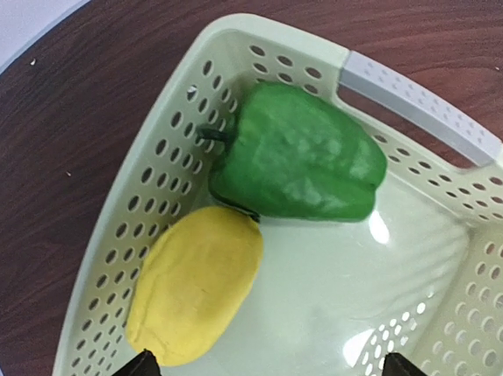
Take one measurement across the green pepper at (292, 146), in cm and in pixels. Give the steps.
Actual span ≈ 6.0 cm
Edge pixels: (290, 217), (295, 87)
Span in the image = √((295 − 290)² + (217 − 87)²) = 130 px
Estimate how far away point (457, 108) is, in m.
0.179
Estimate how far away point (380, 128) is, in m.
0.138
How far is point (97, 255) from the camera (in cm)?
12.0
